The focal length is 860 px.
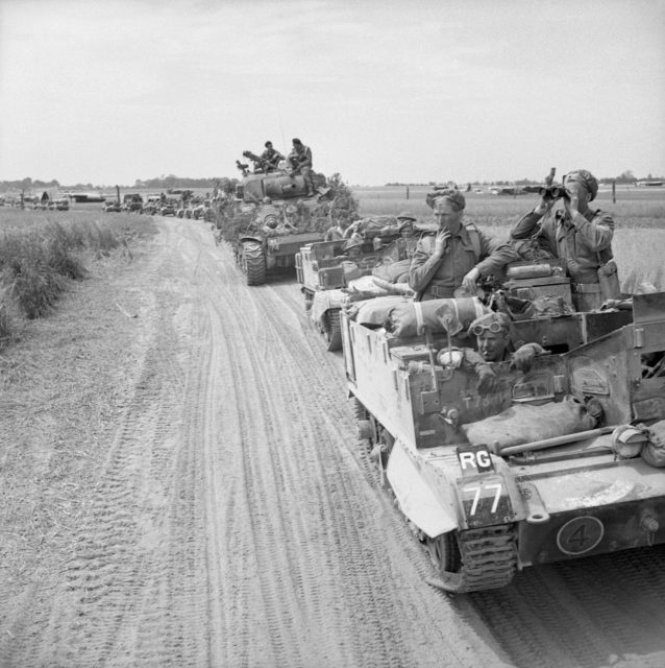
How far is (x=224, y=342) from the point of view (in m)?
13.3

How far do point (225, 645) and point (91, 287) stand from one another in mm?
14388

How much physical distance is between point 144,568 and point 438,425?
2.33 m

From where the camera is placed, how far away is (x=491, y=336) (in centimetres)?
582

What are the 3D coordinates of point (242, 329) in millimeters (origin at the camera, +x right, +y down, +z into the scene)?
(-1502, -78, 14289)

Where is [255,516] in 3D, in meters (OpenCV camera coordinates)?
(-0.62, 1.46, 6.90)

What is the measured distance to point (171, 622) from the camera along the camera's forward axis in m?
5.33

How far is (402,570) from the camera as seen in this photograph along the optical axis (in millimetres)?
5859

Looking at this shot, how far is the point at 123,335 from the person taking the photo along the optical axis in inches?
538

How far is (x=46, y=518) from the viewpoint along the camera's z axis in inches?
270

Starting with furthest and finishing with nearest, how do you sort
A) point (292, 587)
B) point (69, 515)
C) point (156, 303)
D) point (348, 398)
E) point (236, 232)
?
point (236, 232) → point (156, 303) → point (348, 398) → point (69, 515) → point (292, 587)

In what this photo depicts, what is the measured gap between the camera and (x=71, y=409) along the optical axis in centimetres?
962

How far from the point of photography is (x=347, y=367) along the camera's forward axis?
839cm

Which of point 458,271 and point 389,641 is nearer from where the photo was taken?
point 389,641

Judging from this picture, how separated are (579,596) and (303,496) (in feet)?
8.62

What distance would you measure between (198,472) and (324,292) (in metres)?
5.45

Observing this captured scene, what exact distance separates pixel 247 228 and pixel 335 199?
8.02ft

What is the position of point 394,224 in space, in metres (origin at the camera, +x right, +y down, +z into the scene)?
(1.06, -1.86, 14.65)

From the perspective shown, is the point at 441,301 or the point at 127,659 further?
the point at 441,301

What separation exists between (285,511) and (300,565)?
3.21 feet

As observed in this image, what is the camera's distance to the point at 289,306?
1639 cm

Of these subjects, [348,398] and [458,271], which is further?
[348,398]

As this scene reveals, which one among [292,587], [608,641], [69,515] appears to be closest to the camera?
[608,641]
